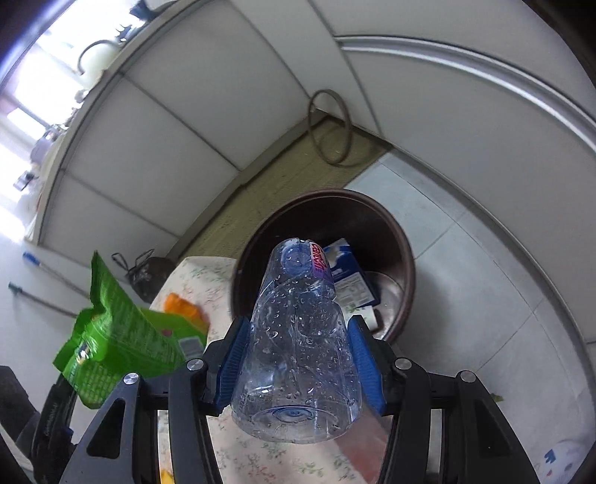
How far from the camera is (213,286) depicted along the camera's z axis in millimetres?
419

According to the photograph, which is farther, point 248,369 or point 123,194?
point 123,194

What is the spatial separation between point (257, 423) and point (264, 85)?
0.884 metres

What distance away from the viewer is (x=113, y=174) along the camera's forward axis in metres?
0.575

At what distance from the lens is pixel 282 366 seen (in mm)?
84

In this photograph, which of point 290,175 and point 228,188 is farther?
point 228,188

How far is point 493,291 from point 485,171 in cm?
25.7

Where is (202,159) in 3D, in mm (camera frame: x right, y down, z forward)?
(-363, -375, 737)

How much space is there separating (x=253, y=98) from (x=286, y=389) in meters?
0.862

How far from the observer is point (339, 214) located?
340mm

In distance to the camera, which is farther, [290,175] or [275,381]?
[290,175]

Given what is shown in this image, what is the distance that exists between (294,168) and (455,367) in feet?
2.645

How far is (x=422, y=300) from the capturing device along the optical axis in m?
0.444

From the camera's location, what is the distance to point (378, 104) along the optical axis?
42.5 centimetres

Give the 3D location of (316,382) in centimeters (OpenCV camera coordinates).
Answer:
(0.6, 4.6, 7.8)

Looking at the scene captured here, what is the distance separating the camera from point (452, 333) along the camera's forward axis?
0.384m

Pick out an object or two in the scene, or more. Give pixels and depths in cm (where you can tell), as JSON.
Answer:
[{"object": "brown round bin", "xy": [402, 261], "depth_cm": 22.6}, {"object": "clear plastic bottle", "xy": [298, 346]}]

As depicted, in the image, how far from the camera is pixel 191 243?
38.66 inches
